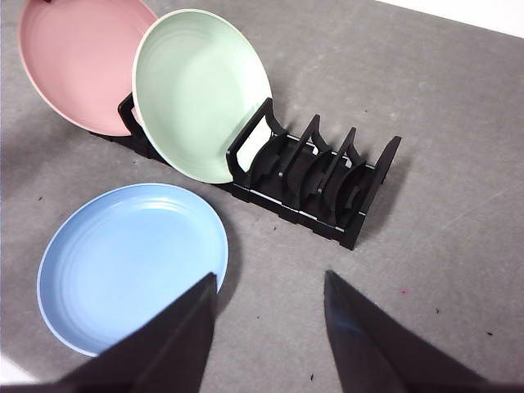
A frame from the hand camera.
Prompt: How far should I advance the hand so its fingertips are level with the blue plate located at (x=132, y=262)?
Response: 25.7 centimeters

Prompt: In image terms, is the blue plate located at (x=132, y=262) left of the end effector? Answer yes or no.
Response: Yes

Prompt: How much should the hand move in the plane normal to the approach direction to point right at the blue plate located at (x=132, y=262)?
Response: Left: 15.4 centimeters; down: 14.9 centimeters

